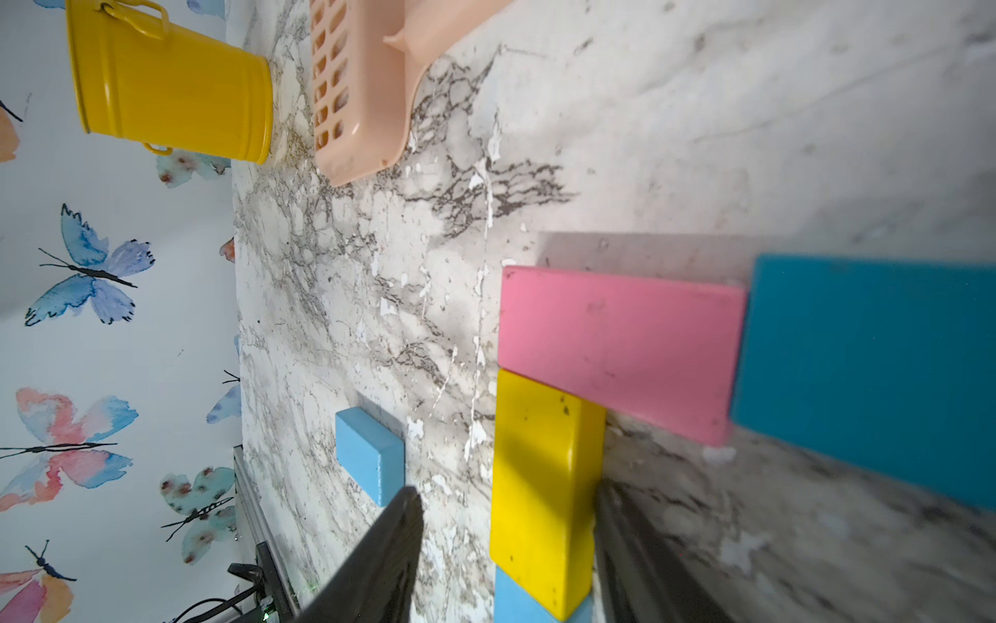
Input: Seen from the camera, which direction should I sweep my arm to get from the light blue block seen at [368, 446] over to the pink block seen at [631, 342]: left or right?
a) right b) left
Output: a) right
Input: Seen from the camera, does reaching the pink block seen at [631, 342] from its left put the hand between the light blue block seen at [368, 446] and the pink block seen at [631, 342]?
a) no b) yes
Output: b) yes
